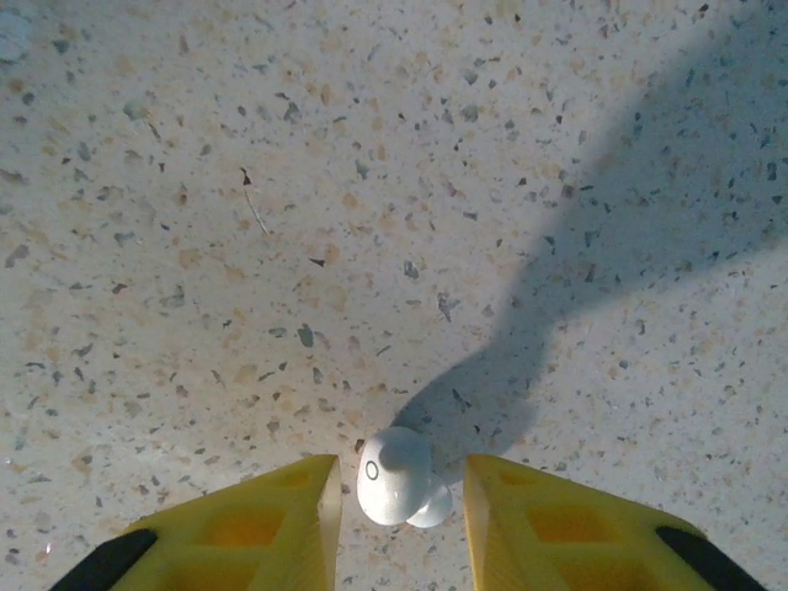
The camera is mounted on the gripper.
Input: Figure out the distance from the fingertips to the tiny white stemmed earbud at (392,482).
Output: ~8 mm.
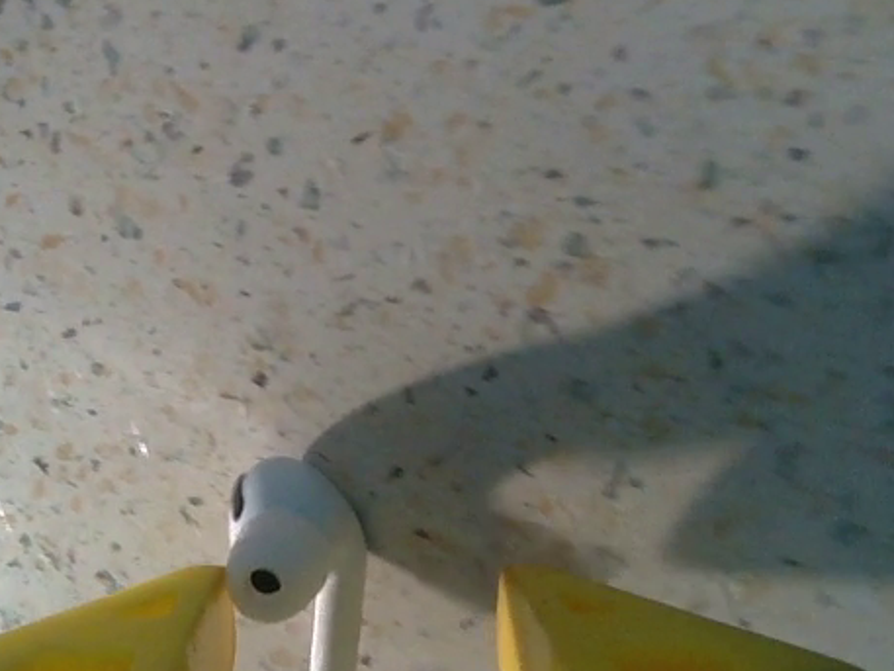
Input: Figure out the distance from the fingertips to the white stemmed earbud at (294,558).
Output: ~10 mm.
